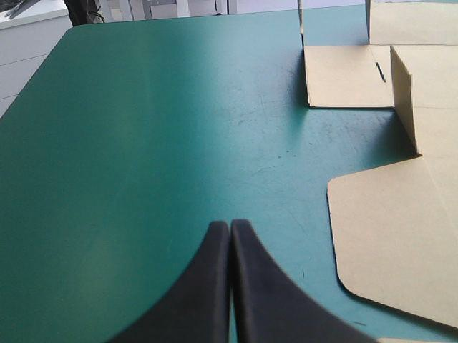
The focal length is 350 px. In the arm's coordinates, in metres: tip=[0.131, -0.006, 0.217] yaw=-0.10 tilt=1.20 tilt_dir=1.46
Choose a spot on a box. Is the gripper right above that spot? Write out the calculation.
Box: at (390, 243)
Going straight down, the gripper lands: below the picture
Error right in the picture ≈ 0.140 m
Error up in the picture ≈ 0.100 m
Picture right, in the arm's axes = (cos(yaw), sin(yaw)) = (cos(-0.10), sin(-0.10)) = (0.995, -0.100)
Picture up, in the arm's axes = (-sin(yaw), cos(yaw)) = (0.100, 0.995)
Move = error right · picture right + error up · picture up = 0.140 · (0.995, -0.100) + 0.100 · (0.100, 0.995) = (0.149, 0.086) m
New position = tip + move = (0.131, -0.006) + (0.149, 0.086) = (0.280, 0.080) m
Distance to move = √(0.149² + 0.086²) = 0.172 m
Lined up (within 0.02 m)? 0.172 ≥ 0.02, so no
